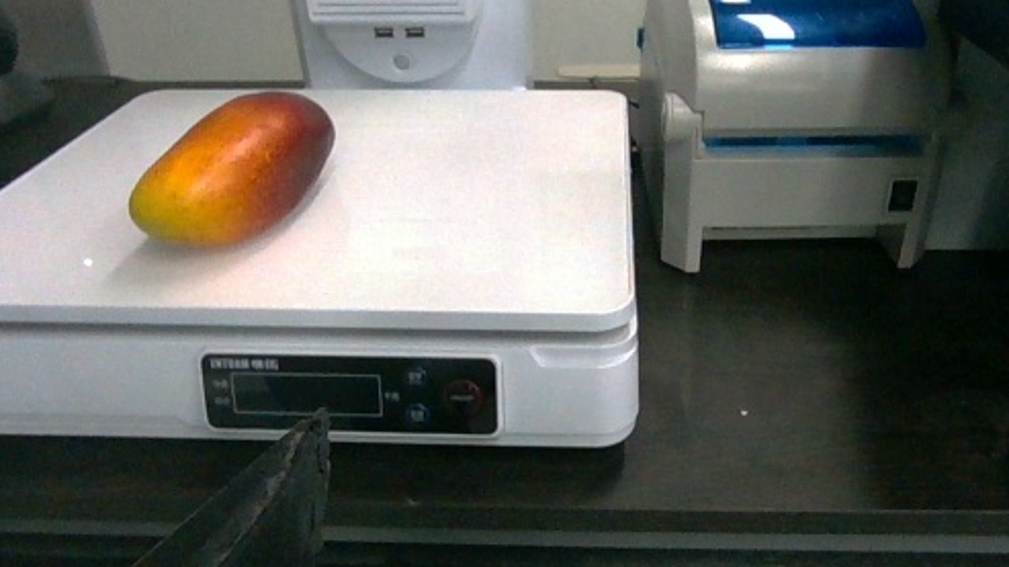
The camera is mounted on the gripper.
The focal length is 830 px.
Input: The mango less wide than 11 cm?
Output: Yes.
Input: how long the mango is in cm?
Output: 10.4 cm.
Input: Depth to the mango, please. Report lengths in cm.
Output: 37.6 cm.
